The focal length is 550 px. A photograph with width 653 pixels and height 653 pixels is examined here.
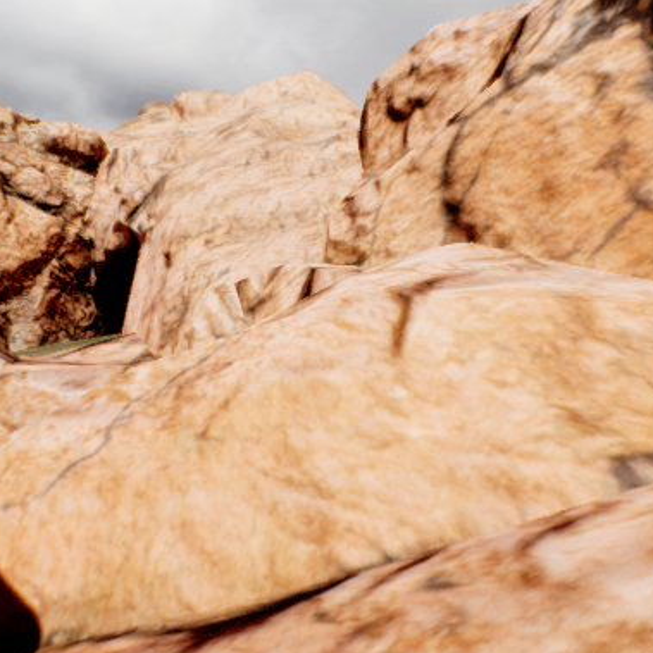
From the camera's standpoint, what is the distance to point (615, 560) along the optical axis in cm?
342

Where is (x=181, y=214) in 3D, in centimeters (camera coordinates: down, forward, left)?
(-352, 1647, 453)

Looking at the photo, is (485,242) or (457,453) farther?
(485,242)

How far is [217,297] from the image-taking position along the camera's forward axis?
12.8 metres

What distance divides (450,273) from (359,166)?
995cm

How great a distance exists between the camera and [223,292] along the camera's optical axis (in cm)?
1289

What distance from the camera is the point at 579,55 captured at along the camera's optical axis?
9916 mm

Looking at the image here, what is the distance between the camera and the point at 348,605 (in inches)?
165

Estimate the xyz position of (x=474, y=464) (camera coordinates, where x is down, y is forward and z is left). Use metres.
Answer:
(1.39, 6.05, -1.49)

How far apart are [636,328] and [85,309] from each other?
2268 cm

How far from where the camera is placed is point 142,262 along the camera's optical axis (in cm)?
1805

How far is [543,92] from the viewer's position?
10.2m

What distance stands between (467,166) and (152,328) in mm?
9138

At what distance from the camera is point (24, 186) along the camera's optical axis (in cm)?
2195

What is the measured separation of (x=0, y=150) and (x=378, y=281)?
21.0m

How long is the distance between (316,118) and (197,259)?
29.9 ft

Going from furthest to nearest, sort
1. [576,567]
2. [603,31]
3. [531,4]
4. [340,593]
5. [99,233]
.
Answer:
[99,233], [531,4], [603,31], [340,593], [576,567]

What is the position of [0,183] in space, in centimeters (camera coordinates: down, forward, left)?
(-578, 2056, 1313)

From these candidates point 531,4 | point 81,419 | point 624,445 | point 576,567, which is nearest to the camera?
point 576,567

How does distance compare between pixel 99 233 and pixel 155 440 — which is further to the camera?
pixel 99 233

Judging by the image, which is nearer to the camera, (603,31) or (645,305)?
(645,305)

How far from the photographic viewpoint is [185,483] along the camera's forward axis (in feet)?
21.6

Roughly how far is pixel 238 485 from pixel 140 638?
1.75 meters
